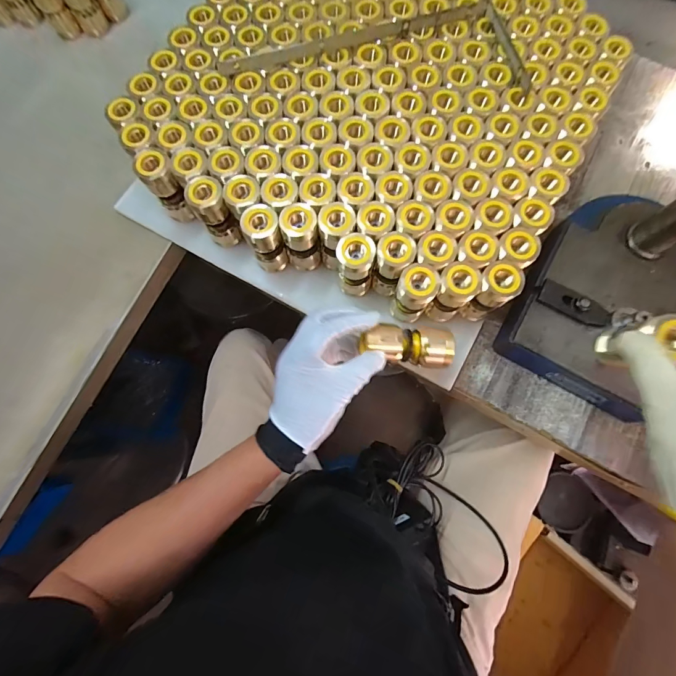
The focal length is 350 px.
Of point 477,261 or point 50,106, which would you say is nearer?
point 477,261

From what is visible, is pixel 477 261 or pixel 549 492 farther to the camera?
pixel 549 492

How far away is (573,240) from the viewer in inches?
16.58

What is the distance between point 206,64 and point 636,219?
1.789 feet

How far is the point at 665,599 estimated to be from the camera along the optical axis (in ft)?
0.882

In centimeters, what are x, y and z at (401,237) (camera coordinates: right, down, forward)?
(6.6, -10.3, 36.6)

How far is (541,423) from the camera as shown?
0.419m

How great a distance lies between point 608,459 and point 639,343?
0.206 meters

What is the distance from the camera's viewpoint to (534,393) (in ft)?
1.401

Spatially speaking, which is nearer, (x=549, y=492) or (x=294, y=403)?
(x=294, y=403)

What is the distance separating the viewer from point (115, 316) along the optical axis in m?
0.444

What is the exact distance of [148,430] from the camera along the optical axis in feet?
3.722

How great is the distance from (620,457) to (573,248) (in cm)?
24.6

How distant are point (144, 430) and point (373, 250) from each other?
3.501 feet

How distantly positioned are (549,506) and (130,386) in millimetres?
1227

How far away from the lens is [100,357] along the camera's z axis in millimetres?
437

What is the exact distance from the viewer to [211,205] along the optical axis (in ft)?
1.289

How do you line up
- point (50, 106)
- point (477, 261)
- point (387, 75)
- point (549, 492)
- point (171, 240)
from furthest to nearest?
point (549, 492)
point (50, 106)
point (171, 240)
point (387, 75)
point (477, 261)

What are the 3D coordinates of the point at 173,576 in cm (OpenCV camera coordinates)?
(-15.4, 22.2, 33.0)

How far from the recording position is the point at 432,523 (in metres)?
0.454

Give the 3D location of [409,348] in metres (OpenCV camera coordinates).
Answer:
(0.071, 0.010, 0.349)

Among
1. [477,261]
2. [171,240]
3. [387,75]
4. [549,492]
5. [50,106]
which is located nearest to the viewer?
[477,261]

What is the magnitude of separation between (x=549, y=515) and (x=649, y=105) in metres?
0.935
